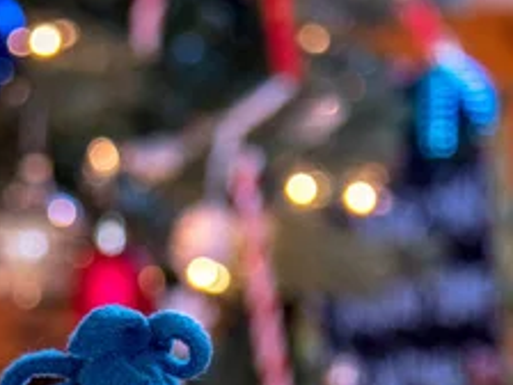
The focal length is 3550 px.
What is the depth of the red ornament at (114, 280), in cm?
160.9
